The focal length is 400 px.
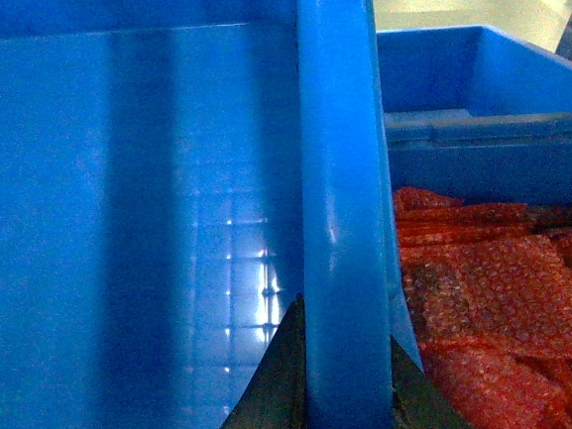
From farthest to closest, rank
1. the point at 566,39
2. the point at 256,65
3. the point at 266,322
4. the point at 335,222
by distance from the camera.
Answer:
the point at 566,39
the point at 256,65
the point at 266,322
the point at 335,222

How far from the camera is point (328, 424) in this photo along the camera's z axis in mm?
71

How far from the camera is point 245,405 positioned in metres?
0.07

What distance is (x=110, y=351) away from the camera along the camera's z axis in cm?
22.4

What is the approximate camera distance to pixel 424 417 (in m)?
0.06

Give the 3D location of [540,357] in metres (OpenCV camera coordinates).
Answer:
(0.187, 0.105, 0.287)

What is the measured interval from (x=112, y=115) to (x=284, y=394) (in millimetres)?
256

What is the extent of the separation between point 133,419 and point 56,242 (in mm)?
119

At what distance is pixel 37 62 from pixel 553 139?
46.6 cm

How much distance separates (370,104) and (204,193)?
18.2 cm

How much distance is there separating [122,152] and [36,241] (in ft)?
0.26

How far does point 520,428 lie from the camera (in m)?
0.25

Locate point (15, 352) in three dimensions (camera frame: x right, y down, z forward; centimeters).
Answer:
(-15.5, 7.9, 22.8)

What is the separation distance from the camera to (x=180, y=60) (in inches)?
10.96

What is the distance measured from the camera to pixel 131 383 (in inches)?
8.54

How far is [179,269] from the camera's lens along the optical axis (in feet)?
0.78

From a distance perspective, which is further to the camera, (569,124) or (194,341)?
(569,124)

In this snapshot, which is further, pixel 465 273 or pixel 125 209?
pixel 465 273

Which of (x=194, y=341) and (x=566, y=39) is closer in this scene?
(x=194, y=341)

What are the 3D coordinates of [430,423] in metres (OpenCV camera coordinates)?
(0.023, 0.034, 0.063)

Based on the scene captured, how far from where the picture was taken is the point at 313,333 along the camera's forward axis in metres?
0.07

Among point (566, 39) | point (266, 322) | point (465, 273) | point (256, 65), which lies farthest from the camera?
point (566, 39)

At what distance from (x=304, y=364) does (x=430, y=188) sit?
379 mm
